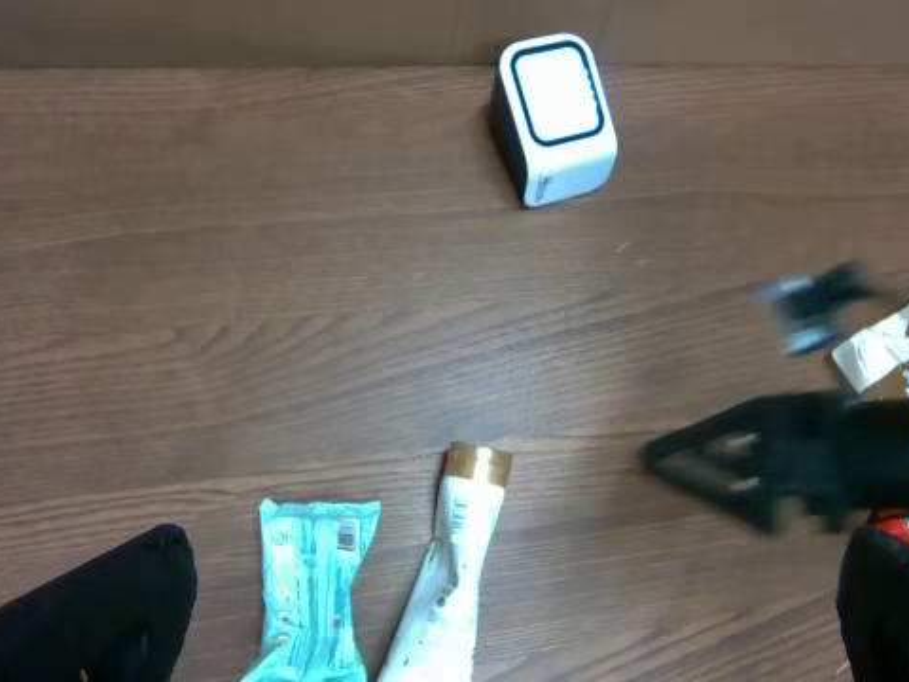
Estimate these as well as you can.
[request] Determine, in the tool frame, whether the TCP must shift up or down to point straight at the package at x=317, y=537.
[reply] Move down.
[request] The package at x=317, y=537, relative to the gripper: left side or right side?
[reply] It's left for the package at x=317, y=537.
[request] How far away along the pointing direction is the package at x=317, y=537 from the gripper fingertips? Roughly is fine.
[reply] 262 mm more.
